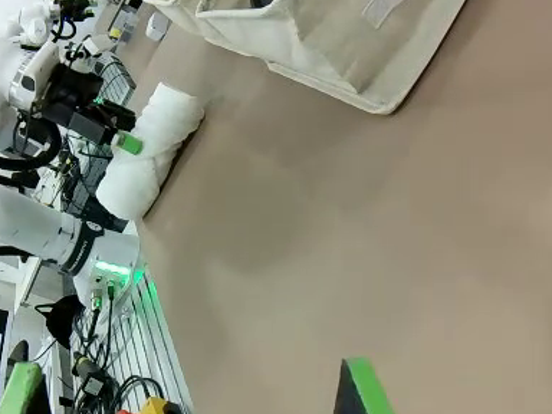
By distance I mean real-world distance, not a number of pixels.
How far off is the point at x=216, y=180 from the point at x=488, y=171?
15.1 inches
The point at x=488, y=171 — depth?
12.6 inches
Can you tell how much farther the camera is from the point at x=43, y=286 than from the point at x=216, y=180?
60.9 inches
Determine whether the point at x=125, y=197 is positioned farther from the camera than the point at x=355, y=176. Reply YES or NO.
YES
